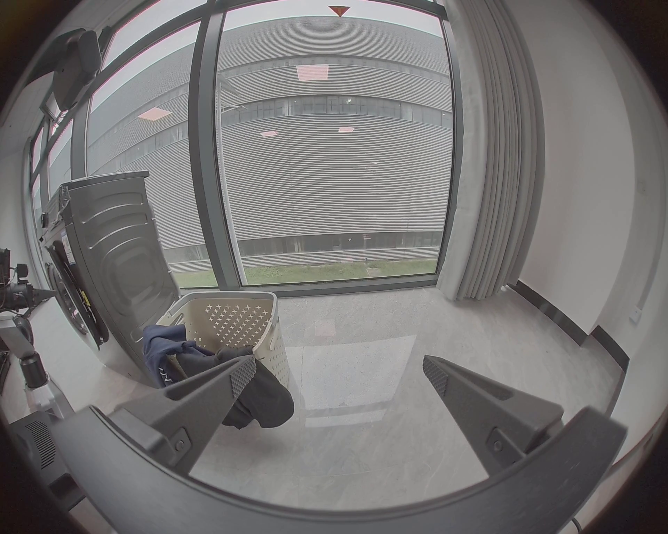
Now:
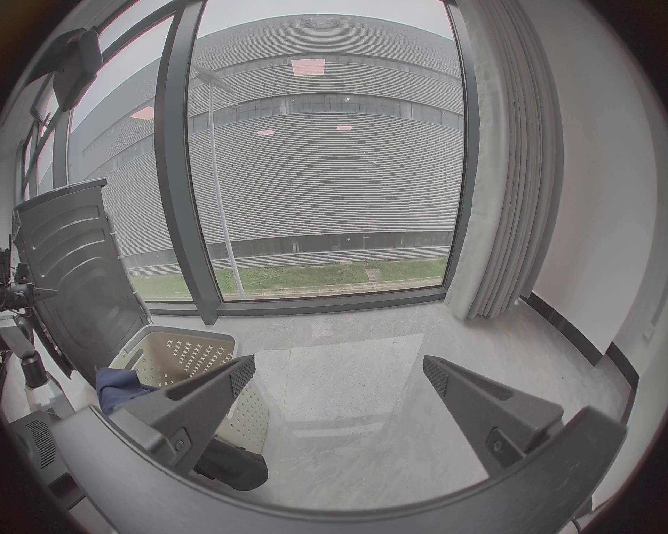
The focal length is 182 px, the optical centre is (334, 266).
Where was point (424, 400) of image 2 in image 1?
[419, 360]
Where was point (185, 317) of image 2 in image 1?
hidden
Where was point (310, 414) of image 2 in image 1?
[324, 370]
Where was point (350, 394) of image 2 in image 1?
[357, 355]
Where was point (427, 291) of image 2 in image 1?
[422, 277]
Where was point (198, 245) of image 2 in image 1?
[224, 237]
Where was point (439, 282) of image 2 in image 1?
[433, 270]
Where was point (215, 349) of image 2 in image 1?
[252, 308]
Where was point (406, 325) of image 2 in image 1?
[403, 304]
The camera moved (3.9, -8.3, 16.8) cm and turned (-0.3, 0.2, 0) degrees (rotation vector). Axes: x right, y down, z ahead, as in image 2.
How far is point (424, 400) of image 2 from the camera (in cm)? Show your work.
Same point in image 1: (419, 360)
Lens distortion: too large to triangulate
Estimated depth ≈ 51.7 cm
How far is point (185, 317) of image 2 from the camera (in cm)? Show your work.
Same point in image 1: hidden, so can't triangulate
Estimated depth ≈ 91.5 cm
